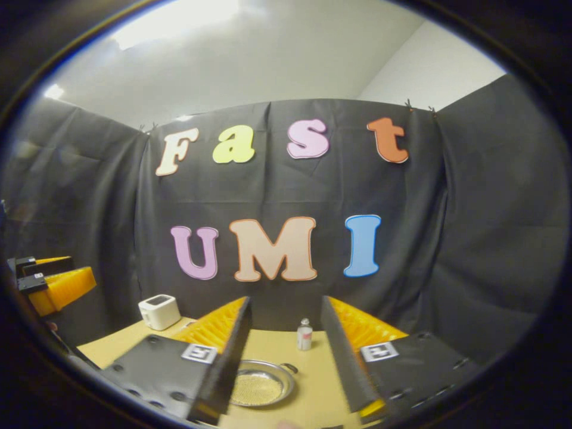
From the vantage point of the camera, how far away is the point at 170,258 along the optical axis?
846 millimetres

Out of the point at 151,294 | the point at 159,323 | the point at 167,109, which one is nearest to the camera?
the point at 159,323

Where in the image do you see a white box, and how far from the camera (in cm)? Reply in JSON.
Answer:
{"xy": [159, 311], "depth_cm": 64.9}

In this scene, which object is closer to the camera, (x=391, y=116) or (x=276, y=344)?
(x=276, y=344)

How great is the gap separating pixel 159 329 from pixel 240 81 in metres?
2.37

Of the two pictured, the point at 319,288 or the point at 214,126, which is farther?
the point at 214,126

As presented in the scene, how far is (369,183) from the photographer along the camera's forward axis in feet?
2.53

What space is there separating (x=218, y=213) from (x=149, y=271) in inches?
23.99

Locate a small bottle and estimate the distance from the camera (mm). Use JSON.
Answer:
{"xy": [304, 335], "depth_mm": 599}

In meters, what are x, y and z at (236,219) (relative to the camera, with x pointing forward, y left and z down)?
(0.831, 0.222, 0.025)

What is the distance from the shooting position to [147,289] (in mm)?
849

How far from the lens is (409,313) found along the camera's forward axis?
69.7 cm

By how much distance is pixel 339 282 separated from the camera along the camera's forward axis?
0.76 meters

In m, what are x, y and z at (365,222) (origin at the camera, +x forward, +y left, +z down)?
(0.760, -0.337, 0.037)

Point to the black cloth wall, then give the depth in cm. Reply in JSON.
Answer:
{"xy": [441, 238], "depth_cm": 69.7}

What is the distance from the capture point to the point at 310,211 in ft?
2.60

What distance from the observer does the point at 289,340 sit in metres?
0.70

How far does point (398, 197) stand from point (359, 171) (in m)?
0.22

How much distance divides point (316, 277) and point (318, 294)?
0.304 feet

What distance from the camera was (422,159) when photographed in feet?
2.42
